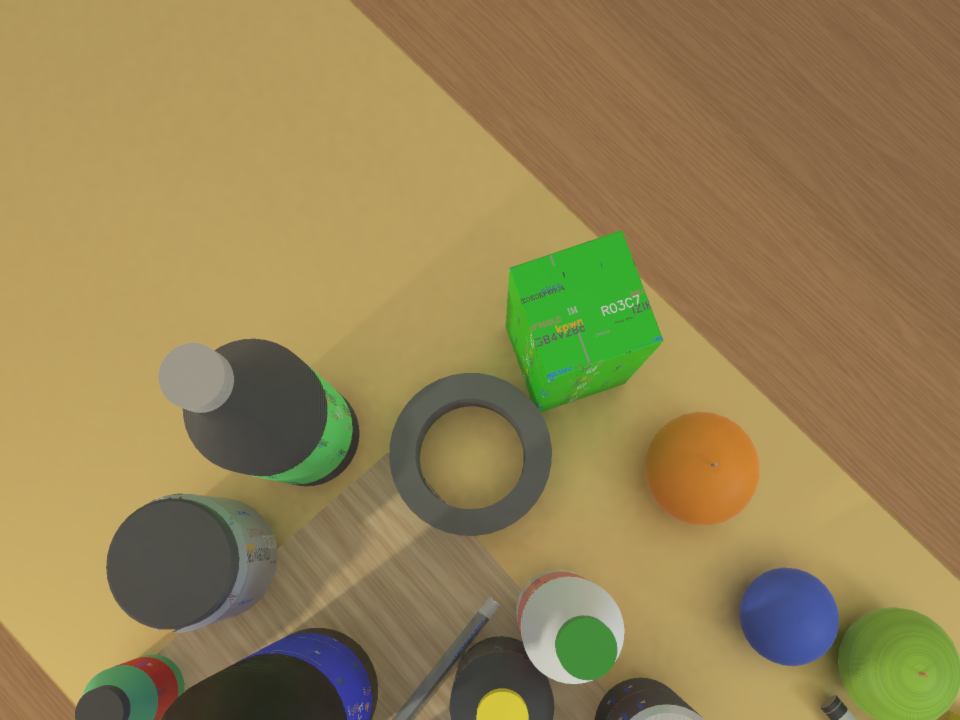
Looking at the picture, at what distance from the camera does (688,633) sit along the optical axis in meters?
0.743

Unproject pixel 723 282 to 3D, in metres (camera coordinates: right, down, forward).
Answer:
(0.339, -0.108, 1.452)

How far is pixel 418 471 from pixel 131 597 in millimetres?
201

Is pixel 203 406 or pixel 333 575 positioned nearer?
pixel 203 406

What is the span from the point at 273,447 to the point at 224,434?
0.032m

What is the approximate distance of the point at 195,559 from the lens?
63.7 centimetres

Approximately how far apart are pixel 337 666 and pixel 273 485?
173mm

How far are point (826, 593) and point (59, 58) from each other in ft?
2.280

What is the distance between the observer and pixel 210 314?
784mm

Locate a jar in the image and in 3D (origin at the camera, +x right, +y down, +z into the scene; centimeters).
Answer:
(190,561), at (-17.7, 12.3, 63.7)

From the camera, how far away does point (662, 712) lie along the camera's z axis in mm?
617

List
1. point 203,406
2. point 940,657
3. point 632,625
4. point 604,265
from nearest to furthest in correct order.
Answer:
point 203,406 < point 604,265 < point 940,657 < point 632,625

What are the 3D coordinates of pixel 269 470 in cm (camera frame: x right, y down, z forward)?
(-11.8, 6.2, 58.3)

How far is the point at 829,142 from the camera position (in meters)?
1.482

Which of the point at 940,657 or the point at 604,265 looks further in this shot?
the point at 940,657

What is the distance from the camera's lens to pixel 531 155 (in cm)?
148.5

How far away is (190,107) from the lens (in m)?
0.810

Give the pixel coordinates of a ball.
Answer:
[789,616]

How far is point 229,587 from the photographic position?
636 mm
